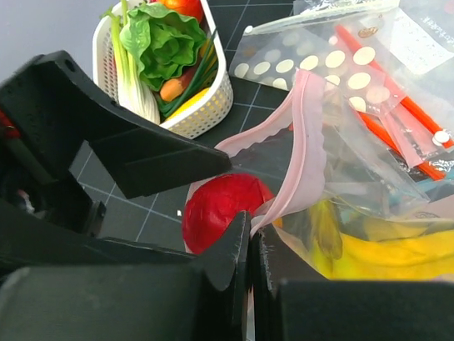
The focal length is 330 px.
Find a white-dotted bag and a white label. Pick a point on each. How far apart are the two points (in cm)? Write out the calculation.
White-dotted bag: pixel (323, 60), depth ≈ 48.0 cm
White label: pixel (415, 42), depth ≈ 44.7 cm
Difference across the image ≈ 12.1 cm
Depth difference = 48.0 - 44.7 = 3.3 cm
Total distance = √(difference across the image² + depth difference²) = √(12.1² + 3.3²) = 12.5 cm
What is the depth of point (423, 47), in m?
0.440
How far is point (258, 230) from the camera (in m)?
0.115
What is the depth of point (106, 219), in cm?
56.5
